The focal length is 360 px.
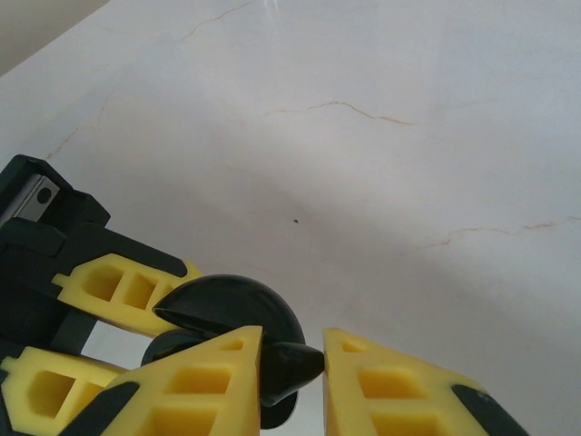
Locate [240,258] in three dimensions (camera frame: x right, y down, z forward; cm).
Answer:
(-3.4, 3.0, 25.9)

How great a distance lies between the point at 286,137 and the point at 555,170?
7.89 inches

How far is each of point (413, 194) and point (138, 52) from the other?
0.36 meters

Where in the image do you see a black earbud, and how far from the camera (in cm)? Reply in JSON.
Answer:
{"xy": [281, 377], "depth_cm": 8.3}

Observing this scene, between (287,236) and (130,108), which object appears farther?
(130,108)

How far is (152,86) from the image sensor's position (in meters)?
0.38

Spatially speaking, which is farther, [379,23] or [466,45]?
[379,23]

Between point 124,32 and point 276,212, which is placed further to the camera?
point 124,32

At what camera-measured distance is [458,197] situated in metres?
0.25

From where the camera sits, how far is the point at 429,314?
215 mm

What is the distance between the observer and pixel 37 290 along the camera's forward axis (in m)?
0.12

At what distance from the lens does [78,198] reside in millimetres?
184

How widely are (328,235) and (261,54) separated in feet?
0.73

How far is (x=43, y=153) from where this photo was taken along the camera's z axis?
363mm

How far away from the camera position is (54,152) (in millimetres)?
360

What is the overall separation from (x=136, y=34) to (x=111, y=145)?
0.18m

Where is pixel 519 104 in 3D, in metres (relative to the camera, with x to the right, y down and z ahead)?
(0.182, -0.088, 0.276)

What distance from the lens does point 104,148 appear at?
1.139ft
